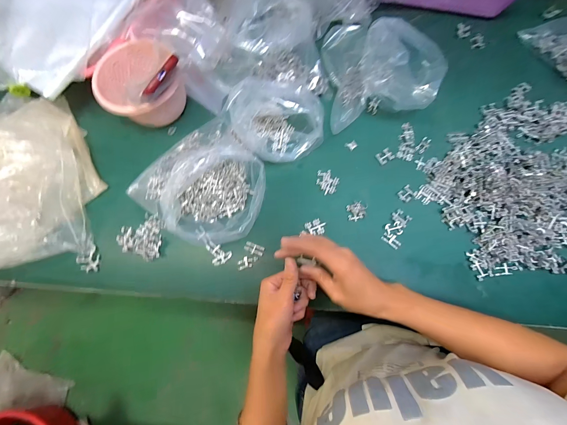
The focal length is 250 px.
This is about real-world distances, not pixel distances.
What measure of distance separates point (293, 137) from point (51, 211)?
421mm

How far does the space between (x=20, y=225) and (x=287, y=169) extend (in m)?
0.442

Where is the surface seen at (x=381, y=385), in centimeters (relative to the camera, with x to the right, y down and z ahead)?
(8.9, 15.8, 22.8)

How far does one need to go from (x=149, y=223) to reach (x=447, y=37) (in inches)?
26.50

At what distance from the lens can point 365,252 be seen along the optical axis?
405mm

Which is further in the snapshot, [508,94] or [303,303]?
[508,94]

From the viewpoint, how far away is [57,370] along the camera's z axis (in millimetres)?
1109

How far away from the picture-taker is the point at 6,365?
106.3 centimetres

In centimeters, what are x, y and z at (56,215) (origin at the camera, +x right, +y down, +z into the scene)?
(-37.1, 0.5, 40.9)

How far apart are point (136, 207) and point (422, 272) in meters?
0.488

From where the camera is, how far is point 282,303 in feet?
0.970

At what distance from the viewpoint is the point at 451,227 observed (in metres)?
0.400

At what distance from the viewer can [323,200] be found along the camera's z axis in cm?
43.0

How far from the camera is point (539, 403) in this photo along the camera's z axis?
0.585ft

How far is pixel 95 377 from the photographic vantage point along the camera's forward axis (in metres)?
1.078

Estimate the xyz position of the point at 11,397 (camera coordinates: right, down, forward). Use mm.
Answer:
(-1127, 769, 1037)

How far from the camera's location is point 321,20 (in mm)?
506

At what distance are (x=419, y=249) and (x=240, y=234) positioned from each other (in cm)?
28.3

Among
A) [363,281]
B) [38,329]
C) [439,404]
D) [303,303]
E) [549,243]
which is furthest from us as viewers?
[38,329]

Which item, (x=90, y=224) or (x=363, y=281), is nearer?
(x=363, y=281)

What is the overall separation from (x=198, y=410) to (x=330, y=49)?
1.322 meters

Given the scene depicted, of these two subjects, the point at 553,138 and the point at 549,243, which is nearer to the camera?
the point at 549,243

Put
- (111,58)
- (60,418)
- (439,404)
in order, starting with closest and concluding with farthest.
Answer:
(439,404) < (111,58) < (60,418)
